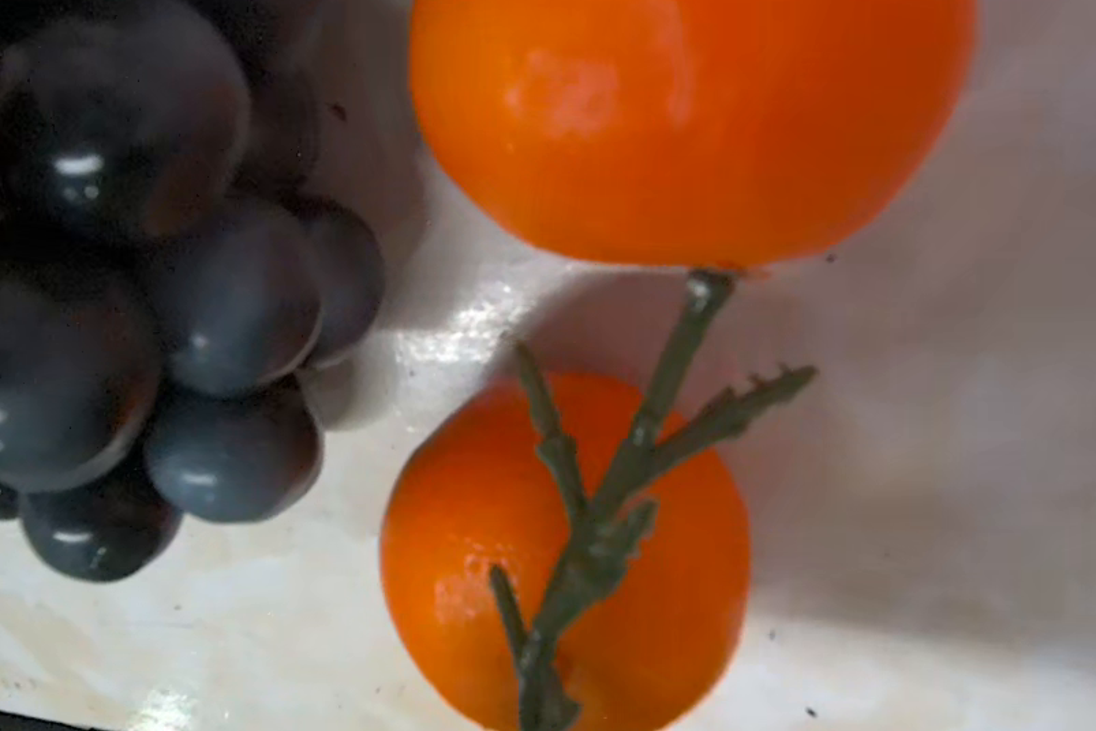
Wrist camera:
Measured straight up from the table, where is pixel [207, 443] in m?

0.036 metres

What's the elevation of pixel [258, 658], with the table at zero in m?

0.000 metres

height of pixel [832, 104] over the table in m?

0.035 metres

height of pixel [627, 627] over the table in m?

0.032 metres

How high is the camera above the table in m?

0.104 metres

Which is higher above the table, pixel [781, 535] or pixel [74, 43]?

pixel [74, 43]

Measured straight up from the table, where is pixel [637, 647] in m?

0.032 metres

